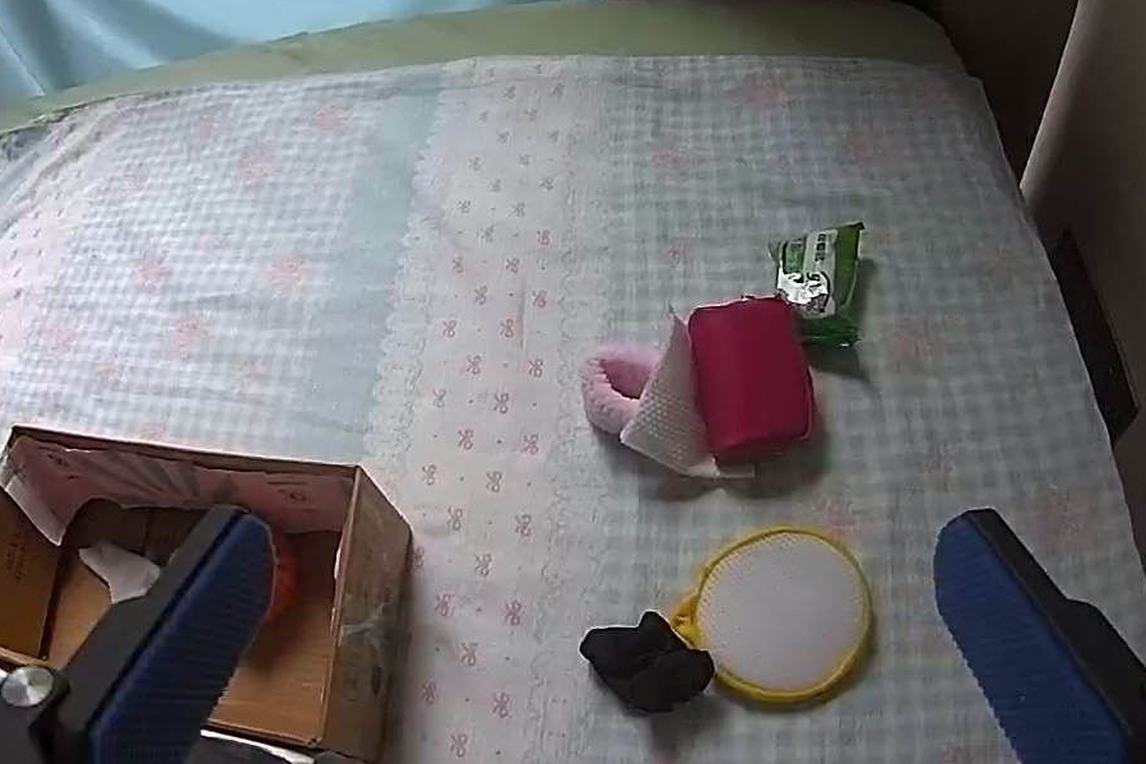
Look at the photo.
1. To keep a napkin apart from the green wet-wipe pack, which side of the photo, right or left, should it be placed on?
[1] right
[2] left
[2]
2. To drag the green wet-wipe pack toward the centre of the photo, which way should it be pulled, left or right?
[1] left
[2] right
[1]
